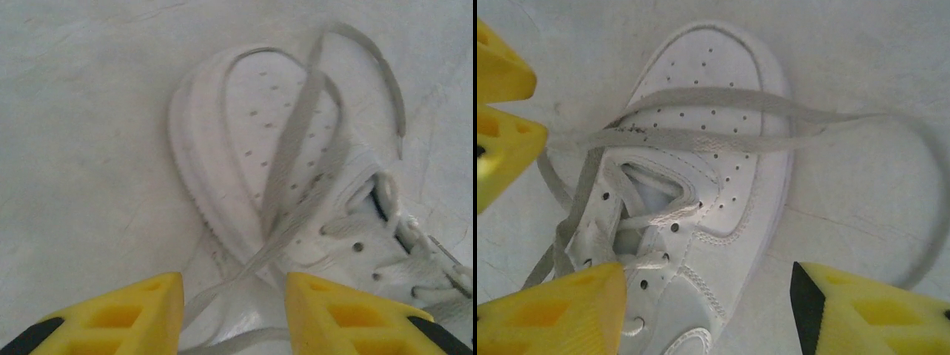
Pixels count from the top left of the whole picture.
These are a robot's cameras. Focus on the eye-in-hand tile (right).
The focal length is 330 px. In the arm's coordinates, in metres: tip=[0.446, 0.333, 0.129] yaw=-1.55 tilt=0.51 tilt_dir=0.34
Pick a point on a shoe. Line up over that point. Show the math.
Shoe: pixel (716, 171)
Going straight down, the gripper lands at: (730, 235)
Offset right in the picture ~ -0.004 m
Offset up in the picture ~ 0.029 m
Picture right, in the arm's axes = (cos(yaw), sin(yaw)) = (cos(-1.55), sin(-1.55)) = (0.021, -1.000)
Picture up, in the arm's axes = (-sin(yaw), cos(yaw)) = (1.000, 0.021)
Move = offset right * picture right + offset up * picture up = -0.004 * (0.021, -1.000) + 0.029 * (1.000, 0.021) = (0.029, 0.005) m
Goal = tip + move = (0.446, 0.333) + (0.029, 0.005) = (0.475, 0.338) m
Distance to move = sqrt(0.029**2 + 0.005**2) = 0.029 m
Lined up to begin with (within 0.02 m)? 0.029 >= 0.02, so no
